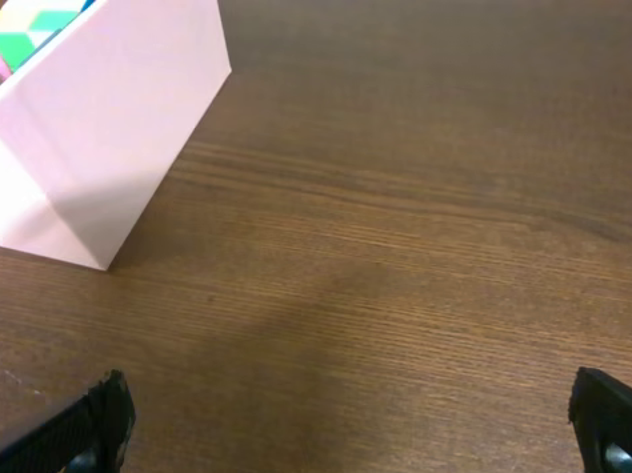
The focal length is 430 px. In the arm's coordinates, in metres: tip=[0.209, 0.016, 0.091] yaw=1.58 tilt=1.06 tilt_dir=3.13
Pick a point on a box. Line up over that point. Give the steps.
Box: pixel (43, 164)
Spot straight below the gripper: (330, 469)
Offset right in the picture ≈ -0.119 m
Offset up in the picture ≈ 0.097 m
Picture right, in the arm's axes = (cos(yaw), sin(yaw)) = (cos(1.58), sin(1.58)) = (-0.009, 1.000)
Picture up, in the arm's axes = (-sin(yaw), cos(yaw)) = (-1.000, -0.009)
Move = offset right × picture right + offset up × picture up = -0.119 × (-0.009, 1.000) + 0.097 × (-1.000, -0.009) = (-0.096, -0.120) m
New position = tip + move = (0.209, 0.016) + (-0.096, -0.120) = (0.113, -0.104) m
Distance to move = √((-0.096)² + (-0.120)²) = 0.154 m
Already lined up (within 0.02 m)? 0.154 ≥ 0.02, so no
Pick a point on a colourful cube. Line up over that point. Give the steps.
Colourful cube: pixel (28, 21)
Spot straight below the gripper: (330, 469)
Offset right in the picture ≈ -0.195 m
Offset up in the picture ≈ 0.239 m
Picture right, in the arm's axes = (cos(yaw), sin(yaw)) = (cos(1.58), sin(1.58)) = (-0.009, 1.000)
Picture up, in the arm's axes = (-sin(yaw), cos(yaw)) = (-1.000, -0.009)
Move = offset right × picture right + offset up × picture up = -0.195 × (-0.009, 1.000) + 0.239 × (-1.000, -0.009) = (-0.237, -0.197) m
New position = tip + move = (0.209, 0.016) + (-0.237, -0.197) = (-0.028, -0.181) m
Distance to move = √((-0.237)² + (-0.197)²) = 0.308 m
Already lined up (within 0.02 m)? 0.308 ≥ 0.02, so no
